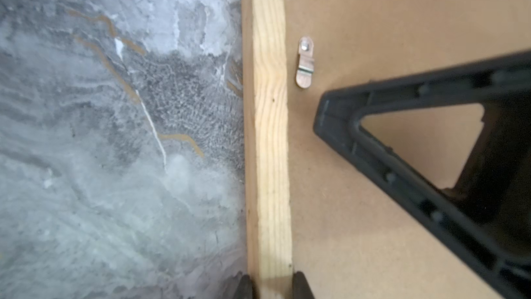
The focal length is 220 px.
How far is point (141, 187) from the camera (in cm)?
9.0
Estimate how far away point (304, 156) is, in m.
0.103
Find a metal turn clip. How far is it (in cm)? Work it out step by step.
Position in the image: (305, 62)
Edges: (303, 88), (308, 36)
Apparent size = √((308 - 303)² + (88 - 36)²) = 52 px
True size ≈ 2.4 cm
Distance from the camera = focal length × true size / apparent size = 220 × 2.4 / 52 = 10.2 cm
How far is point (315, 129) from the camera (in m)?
0.081
